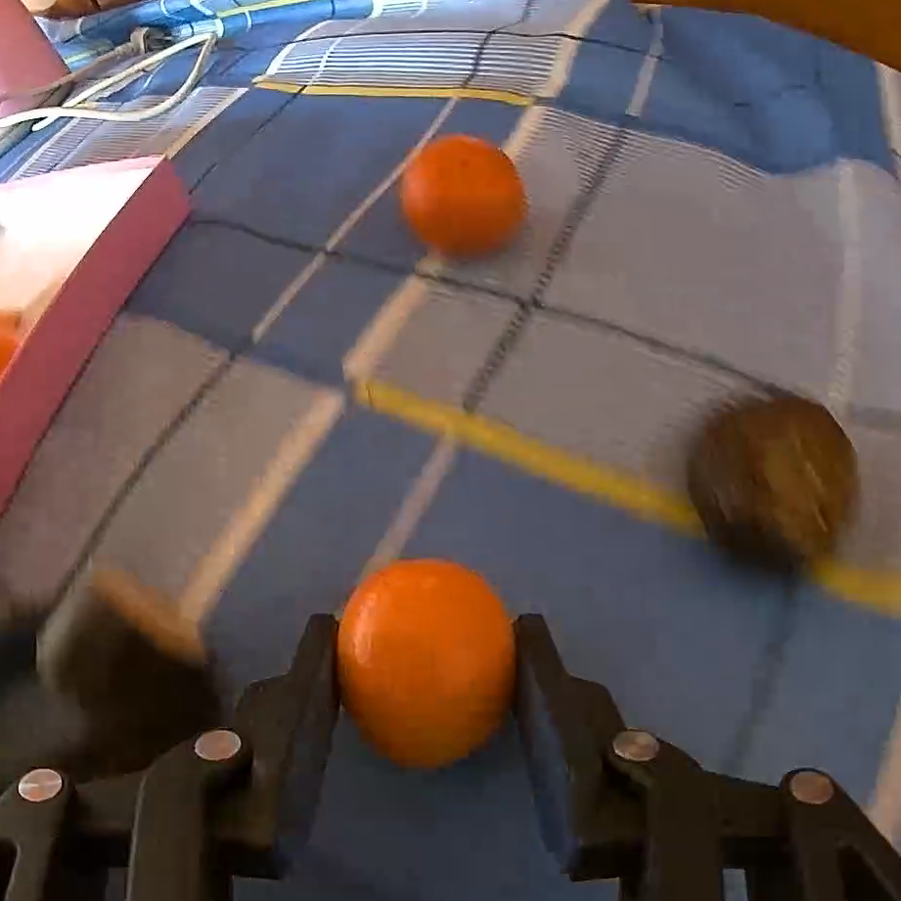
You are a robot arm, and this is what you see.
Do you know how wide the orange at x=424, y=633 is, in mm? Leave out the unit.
32
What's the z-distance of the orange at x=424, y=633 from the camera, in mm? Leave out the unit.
101
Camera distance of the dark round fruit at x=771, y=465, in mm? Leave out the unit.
114
